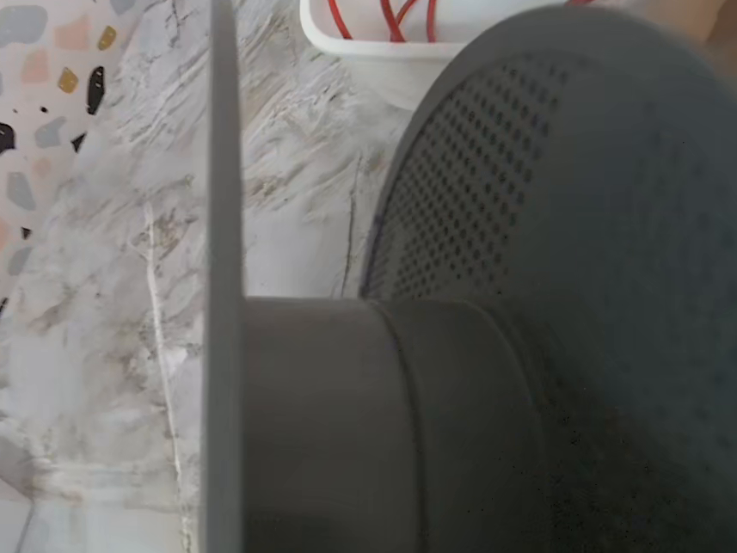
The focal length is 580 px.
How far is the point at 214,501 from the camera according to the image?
0.061 meters

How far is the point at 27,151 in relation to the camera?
1.723 ft

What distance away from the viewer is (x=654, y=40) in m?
0.093

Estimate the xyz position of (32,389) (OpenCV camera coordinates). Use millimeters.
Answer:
(-256, 81, 394)

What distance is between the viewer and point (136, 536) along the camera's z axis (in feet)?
0.958

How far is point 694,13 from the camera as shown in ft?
0.753

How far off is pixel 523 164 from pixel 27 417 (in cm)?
40.3

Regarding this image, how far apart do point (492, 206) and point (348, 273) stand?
0.545ft

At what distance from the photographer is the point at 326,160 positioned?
13.02 inches

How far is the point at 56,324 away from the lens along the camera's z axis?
0.412 metres

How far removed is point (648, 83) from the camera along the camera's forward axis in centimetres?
9.4

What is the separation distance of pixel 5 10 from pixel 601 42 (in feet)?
1.878

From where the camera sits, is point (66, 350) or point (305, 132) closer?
point (305, 132)

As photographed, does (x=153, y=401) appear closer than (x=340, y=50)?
No

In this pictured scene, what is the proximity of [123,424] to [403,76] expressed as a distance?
0.785 feet

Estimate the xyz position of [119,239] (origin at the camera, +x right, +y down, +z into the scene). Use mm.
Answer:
(-186, -27, 409)

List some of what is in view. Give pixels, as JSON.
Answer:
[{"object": "bare hub", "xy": [332, 469]}]

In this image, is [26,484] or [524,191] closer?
[524,191]
